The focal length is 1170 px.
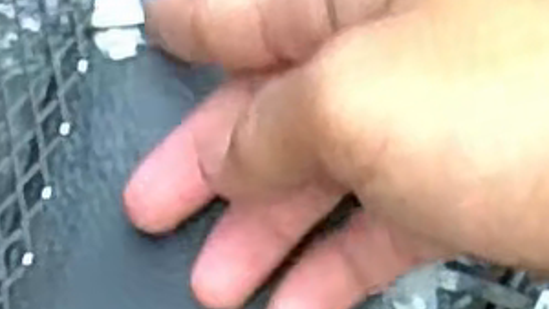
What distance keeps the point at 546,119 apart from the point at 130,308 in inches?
5.54

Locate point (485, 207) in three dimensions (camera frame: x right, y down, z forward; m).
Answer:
(0.034, 0.009, 0.199)

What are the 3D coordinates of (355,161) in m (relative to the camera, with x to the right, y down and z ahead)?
(0.014, 0.001, 0.206)

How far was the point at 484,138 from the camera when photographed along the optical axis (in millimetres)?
196

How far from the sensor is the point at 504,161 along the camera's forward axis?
0.195 m

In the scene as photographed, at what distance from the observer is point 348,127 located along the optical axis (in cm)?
20.5

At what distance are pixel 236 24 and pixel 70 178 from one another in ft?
0.244

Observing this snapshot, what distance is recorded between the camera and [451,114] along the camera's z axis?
19.8 cm

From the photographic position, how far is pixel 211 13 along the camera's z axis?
268mm

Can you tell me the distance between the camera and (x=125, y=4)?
31.7 cm

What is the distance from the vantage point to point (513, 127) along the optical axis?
19.4cm

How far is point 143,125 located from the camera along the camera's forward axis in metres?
0.315

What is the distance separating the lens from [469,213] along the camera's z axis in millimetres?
200

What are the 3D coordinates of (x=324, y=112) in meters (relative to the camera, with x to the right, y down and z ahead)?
(0.009, -0.007, 0.209)

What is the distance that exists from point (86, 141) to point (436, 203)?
0.443 ft
